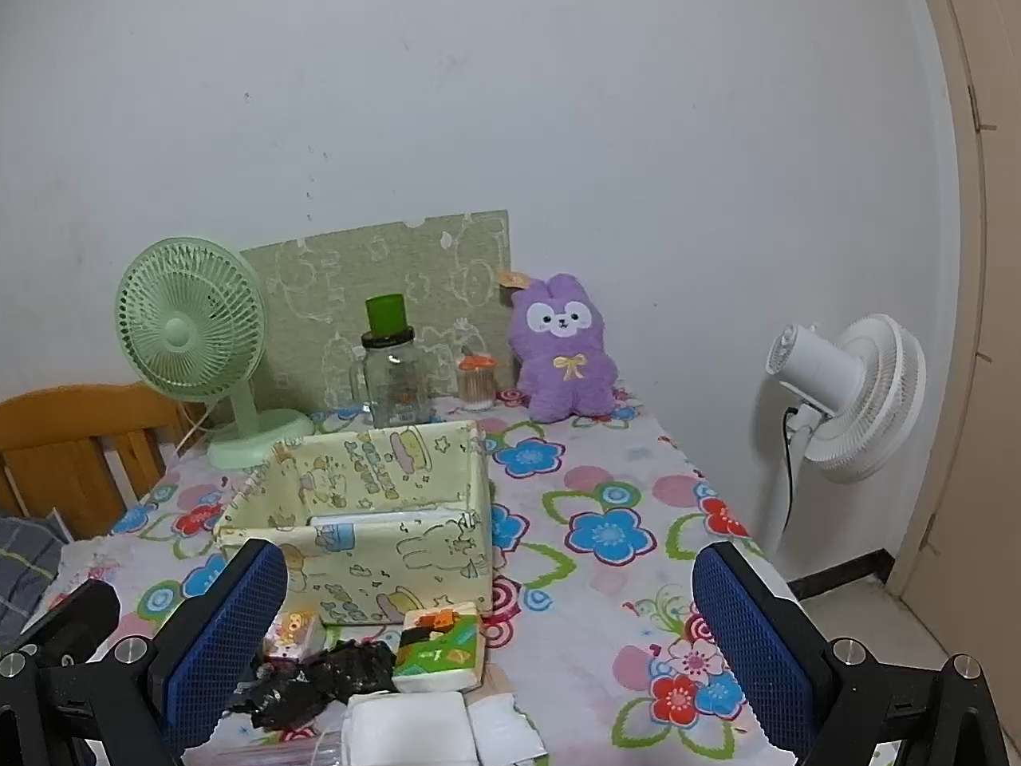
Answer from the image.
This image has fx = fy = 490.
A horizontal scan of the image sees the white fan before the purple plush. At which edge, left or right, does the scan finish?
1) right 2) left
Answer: 2
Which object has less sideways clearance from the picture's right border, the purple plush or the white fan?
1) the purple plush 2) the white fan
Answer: 2
